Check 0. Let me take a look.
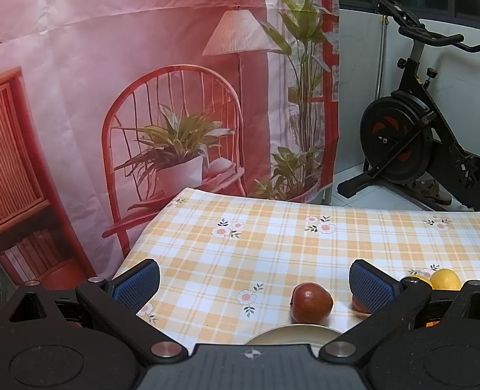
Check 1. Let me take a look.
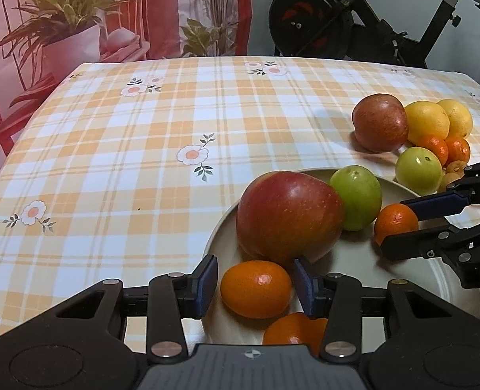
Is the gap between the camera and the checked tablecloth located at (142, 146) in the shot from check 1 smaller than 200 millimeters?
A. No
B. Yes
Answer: A. No
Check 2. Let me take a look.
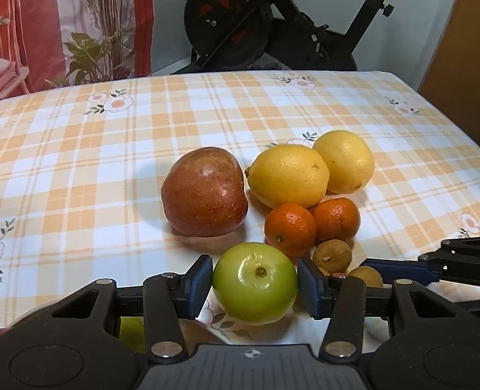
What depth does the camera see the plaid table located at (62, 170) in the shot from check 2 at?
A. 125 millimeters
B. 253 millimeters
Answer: B. 253 millimeters
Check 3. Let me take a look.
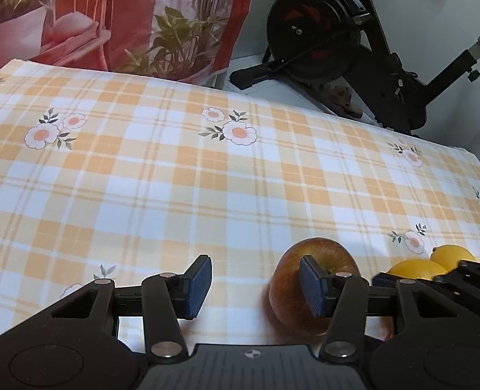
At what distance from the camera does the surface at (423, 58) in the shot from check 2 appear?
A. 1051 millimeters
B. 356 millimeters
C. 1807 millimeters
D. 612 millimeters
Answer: A. 1051 millimeters
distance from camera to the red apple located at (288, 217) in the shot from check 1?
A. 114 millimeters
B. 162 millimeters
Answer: B. 162 millimeters
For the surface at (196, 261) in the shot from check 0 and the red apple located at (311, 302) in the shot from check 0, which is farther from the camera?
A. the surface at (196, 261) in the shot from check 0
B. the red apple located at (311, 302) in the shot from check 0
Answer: A. the surface at (196, 261) in the shot from check 0
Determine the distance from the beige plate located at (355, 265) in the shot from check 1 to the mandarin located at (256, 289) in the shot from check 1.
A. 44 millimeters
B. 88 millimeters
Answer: B. 88 millimeters
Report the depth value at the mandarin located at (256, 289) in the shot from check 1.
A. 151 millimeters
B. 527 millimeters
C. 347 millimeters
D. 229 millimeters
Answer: A. 151 millimeters
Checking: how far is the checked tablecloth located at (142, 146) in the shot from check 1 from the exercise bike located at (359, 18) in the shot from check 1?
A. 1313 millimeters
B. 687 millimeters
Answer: A. 1313 millimeters
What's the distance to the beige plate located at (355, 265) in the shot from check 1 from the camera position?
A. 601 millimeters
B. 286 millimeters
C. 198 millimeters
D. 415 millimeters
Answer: C. 198 millimeters
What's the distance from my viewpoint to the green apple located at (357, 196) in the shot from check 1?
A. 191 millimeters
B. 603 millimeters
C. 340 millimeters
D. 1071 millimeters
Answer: A. 191 millimeters
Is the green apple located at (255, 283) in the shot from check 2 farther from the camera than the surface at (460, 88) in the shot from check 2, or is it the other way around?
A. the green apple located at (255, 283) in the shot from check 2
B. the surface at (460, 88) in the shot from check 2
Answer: B. the surface at (460, 88) in the shot from check 2
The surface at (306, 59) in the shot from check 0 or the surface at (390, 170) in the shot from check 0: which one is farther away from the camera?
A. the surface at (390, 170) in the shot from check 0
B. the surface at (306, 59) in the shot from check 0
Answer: A. the surface at (390, 170) in the shot from check 0
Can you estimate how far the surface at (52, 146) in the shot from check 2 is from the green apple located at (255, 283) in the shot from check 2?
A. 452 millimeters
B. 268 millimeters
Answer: B. 268 millimeters
